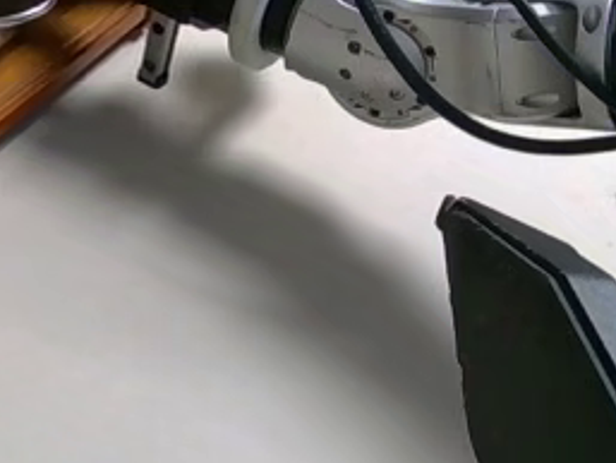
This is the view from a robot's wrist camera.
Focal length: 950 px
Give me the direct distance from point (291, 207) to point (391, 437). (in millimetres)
112 millimetres
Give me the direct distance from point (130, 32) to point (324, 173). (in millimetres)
130 millimetres
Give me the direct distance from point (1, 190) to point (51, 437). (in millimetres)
117 millimetres
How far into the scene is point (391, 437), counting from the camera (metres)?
I'd estimate 0.32 metres.
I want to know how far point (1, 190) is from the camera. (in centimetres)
Depth: 36 centimetres.
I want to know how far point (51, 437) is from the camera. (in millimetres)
281 millimetres from the camera.
